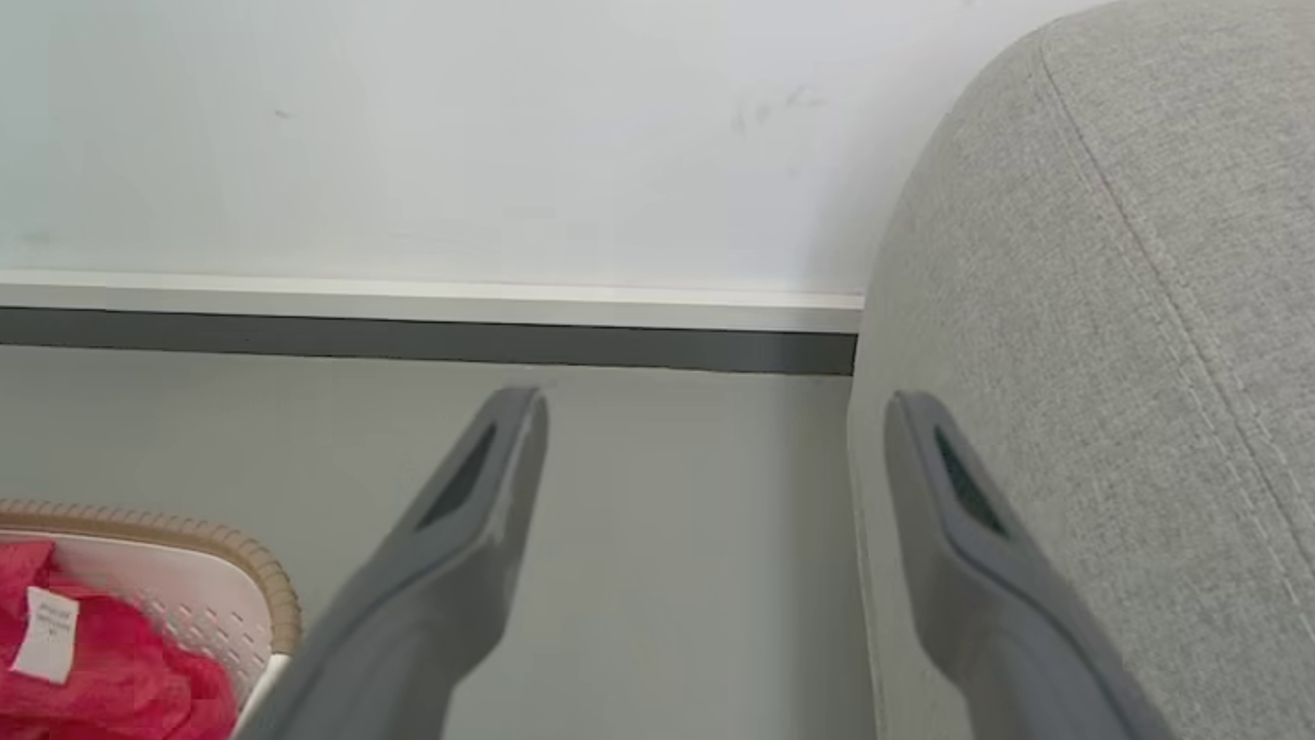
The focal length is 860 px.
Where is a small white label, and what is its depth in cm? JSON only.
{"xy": [46, 636], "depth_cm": 33.1}
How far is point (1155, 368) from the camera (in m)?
0.19
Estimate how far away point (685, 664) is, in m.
0.47
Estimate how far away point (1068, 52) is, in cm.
29.3
